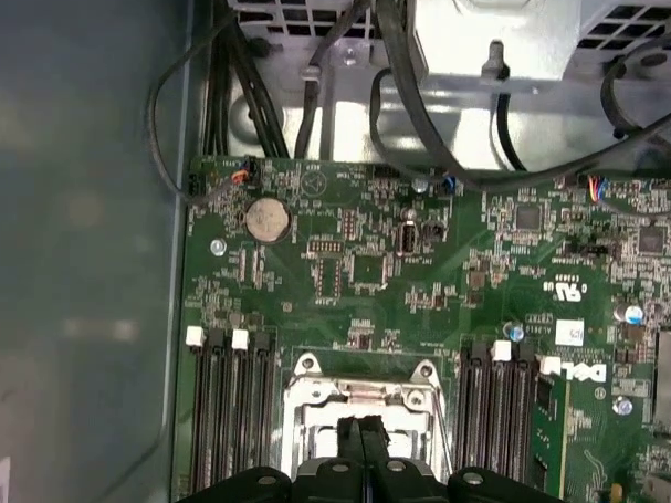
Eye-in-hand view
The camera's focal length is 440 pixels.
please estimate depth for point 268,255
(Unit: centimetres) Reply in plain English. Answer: Point 268,255 sits about 20.9cm away.
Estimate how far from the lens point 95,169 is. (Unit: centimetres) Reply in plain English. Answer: It's about 13.7cm away.
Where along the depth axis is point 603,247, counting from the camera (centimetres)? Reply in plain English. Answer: The camera is 19.6cm from point 603,247.
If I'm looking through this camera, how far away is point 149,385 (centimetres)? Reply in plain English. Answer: Approximately 18.6cm.
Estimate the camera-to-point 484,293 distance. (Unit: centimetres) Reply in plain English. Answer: Its depth is about 20.7cm.
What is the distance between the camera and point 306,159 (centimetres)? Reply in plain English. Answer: Somewhere near 21.0cm.
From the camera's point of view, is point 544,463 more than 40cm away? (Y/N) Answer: N
